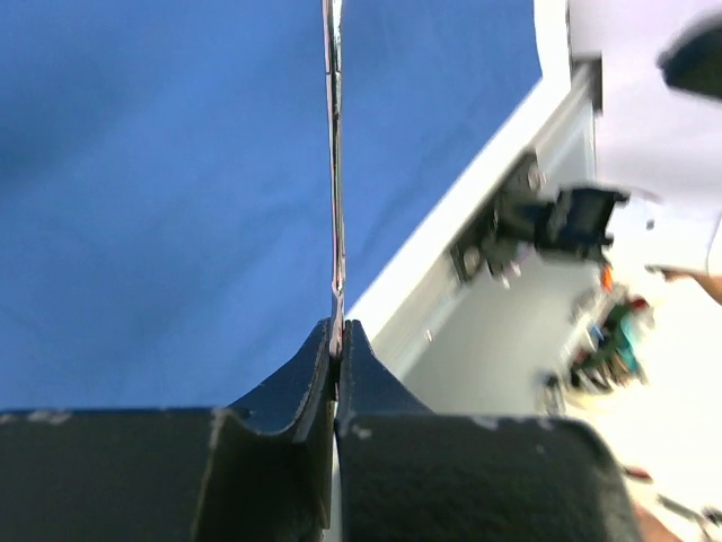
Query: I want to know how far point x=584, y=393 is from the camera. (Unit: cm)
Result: Depth: 136.9 centimeters.
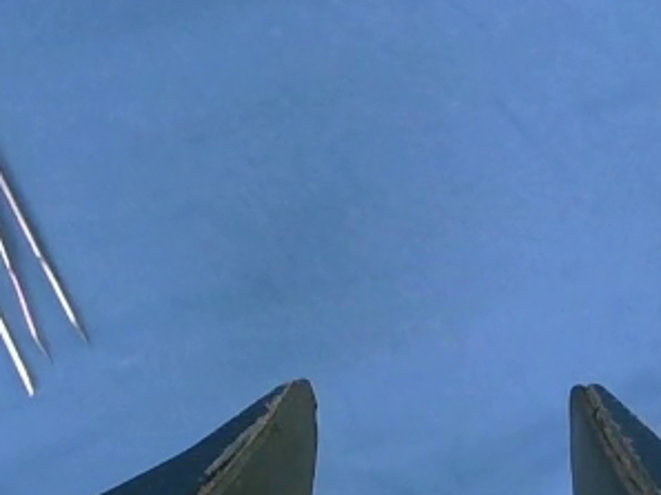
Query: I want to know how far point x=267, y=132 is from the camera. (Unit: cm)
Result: Depth: 31.2 centimeters.
